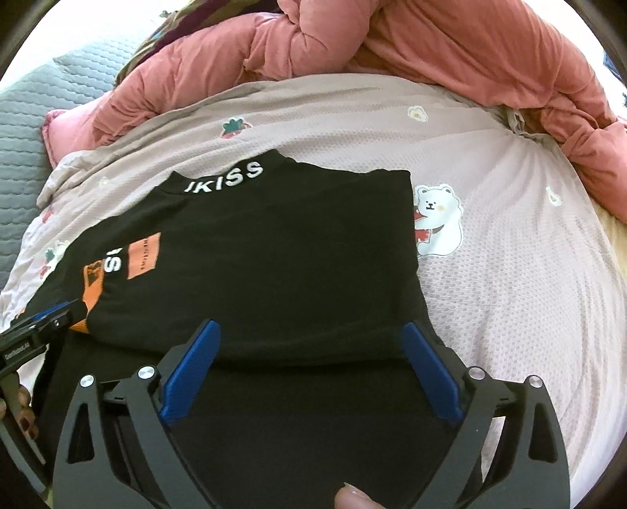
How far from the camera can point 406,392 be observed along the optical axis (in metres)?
0.115

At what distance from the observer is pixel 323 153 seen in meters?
0.255

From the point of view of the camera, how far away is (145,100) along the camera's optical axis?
0.328 meters

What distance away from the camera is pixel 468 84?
27.8 centimetres

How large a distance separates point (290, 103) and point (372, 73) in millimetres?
198

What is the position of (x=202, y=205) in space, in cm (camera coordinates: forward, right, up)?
(22.6, -11.2, 5.3)

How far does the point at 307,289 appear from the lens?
0.160 metres

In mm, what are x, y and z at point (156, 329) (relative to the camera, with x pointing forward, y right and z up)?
(148, -115, -53)

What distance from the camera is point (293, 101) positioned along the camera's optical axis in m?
0.344

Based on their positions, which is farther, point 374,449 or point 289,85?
point 289,85

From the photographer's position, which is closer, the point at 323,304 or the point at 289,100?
the point at 323,304

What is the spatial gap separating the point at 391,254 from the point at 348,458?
0.137 meters

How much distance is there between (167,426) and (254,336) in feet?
0.309

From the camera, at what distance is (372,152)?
0.819 feet

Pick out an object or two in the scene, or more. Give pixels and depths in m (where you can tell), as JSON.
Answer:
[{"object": "sheet", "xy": [510, 274], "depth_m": 0.149}, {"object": "orange band", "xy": [92, 294]}]

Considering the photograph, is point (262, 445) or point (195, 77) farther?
point (195, 77)

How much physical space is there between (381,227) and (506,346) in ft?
0.435

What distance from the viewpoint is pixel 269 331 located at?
0.144 m
